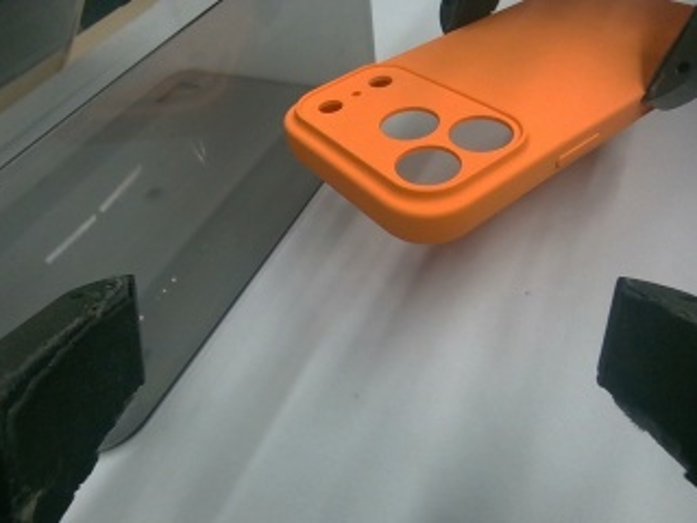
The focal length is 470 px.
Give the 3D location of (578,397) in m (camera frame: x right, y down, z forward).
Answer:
(0.073, 0.043, 0.152)

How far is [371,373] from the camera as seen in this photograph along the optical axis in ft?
0.544

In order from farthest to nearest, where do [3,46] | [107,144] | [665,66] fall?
[3,46] > [665,66] > [107,144]

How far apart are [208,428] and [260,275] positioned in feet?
0.216

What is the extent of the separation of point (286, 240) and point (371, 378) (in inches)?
3.01

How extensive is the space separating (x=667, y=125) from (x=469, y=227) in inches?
6.51

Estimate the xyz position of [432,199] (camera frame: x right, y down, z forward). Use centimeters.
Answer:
(2.1, -1.6, 12.0)

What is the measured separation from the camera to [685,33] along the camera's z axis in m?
0.134

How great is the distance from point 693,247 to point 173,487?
0.670ft

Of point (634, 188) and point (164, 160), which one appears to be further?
point (634, 188)

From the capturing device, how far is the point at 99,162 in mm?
116

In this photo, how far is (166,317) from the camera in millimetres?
156

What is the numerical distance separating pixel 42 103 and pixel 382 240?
22.1cm

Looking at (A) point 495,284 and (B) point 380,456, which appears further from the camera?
(A) point 495,284

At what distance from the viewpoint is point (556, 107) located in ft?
0.464

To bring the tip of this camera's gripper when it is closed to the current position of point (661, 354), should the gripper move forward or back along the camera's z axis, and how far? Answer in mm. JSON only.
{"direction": "back", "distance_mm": 40}

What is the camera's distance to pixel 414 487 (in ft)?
0.463

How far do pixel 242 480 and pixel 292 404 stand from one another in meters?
0.029

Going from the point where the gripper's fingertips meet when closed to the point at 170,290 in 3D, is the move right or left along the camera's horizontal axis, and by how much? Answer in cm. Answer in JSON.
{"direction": "left", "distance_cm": 6.4}

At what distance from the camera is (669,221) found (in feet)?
0.626

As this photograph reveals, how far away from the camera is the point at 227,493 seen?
146mm

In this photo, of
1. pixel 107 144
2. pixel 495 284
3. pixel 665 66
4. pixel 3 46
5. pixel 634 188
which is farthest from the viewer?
pixel 3 46

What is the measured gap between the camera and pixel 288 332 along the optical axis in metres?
0.180

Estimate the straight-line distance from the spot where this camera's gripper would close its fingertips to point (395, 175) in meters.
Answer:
0.033

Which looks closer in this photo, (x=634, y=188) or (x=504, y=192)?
(x=504, y=192)

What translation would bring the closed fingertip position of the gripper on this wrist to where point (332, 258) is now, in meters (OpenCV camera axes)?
(-0.012, -0.009, 0.087)

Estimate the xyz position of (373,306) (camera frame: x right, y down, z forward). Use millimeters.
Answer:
(9, 17, 183)
